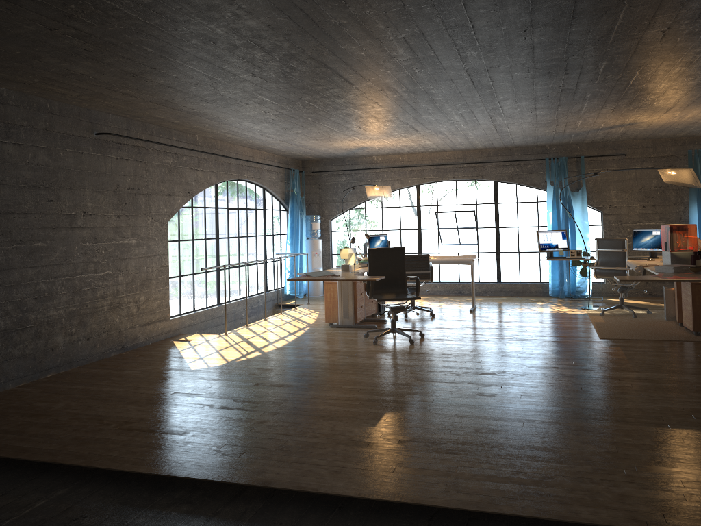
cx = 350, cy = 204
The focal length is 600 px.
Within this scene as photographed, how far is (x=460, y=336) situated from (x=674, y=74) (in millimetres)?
3412

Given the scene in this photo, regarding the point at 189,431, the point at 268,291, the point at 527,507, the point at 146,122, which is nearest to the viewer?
the point at 527,507

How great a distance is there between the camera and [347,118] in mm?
6973

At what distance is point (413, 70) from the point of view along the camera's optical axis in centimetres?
486

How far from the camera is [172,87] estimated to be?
5.22m

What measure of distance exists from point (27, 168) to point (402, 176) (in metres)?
6.71

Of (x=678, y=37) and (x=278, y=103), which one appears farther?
(x=278, y=103)

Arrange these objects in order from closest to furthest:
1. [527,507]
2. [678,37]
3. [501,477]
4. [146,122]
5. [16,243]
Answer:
[527,507]
[501,477]
[678,37]
[16,243]
[146,122]

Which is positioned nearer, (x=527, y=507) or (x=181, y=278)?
(x=527, y=507)

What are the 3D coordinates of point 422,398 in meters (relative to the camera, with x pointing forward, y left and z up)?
(4.43, -0.52, -1.43)

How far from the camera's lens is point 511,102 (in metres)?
6.30

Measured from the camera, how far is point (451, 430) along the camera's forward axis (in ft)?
12.3

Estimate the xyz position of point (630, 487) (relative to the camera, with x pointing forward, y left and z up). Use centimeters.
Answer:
(288, -134, -135)

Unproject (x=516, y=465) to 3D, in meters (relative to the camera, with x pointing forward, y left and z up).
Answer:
(3.18, -0.87, -1.37)

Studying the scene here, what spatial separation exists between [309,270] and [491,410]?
707 centimetres

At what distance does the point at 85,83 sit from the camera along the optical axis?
4.99 m

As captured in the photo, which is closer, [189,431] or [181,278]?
[189,431]

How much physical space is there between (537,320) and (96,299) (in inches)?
205

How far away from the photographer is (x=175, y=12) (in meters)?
3.42

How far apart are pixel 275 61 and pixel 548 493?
3.28m

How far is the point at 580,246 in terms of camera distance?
9798 millimetres

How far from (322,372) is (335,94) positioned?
2.54 metres

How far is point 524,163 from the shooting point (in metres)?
10.2
